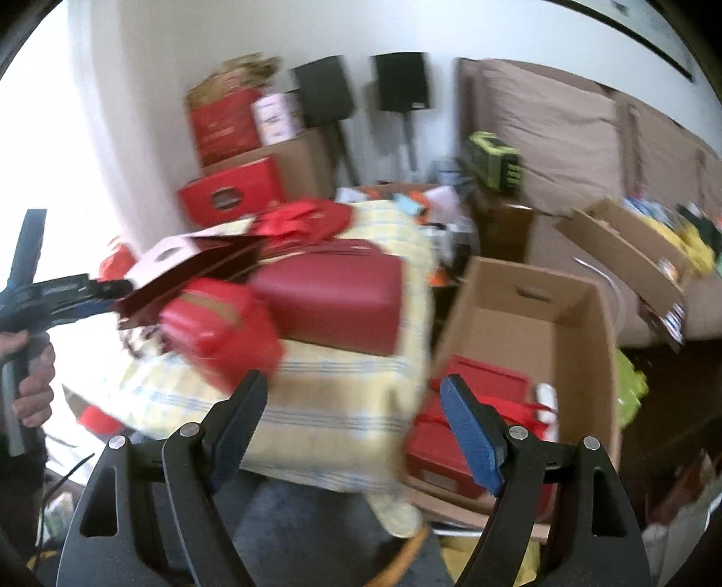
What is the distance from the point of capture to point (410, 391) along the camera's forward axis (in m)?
0.20

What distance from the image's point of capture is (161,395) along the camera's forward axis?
21.1 centimetres

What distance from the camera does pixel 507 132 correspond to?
62.1cm

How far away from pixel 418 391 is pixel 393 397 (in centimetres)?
3.4

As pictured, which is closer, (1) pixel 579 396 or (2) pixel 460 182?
(1) pixel 579 396

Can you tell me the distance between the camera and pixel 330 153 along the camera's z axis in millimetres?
965

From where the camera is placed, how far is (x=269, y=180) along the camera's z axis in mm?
691

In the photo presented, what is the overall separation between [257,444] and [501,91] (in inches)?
39.22

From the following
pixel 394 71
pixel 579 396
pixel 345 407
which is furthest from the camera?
pixel 394 71

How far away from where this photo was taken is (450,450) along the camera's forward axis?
211mm

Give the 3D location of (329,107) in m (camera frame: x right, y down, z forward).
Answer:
(-0.074, -0.594, 0.711)

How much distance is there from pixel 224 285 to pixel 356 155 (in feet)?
3.48

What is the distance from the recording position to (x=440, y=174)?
82.9 cm

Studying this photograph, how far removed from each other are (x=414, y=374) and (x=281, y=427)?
0.11 metres

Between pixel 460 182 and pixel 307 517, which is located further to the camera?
pixel 460 182

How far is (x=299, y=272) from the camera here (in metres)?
0.20

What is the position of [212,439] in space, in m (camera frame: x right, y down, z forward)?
(-0.041, 0.041, 0.066)

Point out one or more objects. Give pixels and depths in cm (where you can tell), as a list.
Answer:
- gable box [334, 294]: 18.6 cm
- open cardboard box [582, 316]: 37.1 cm
- glossy red box [216, 329]: 16.1 cm
- sofa [563, 135]: 55.0 cm
- ribboned red box [451, 443]
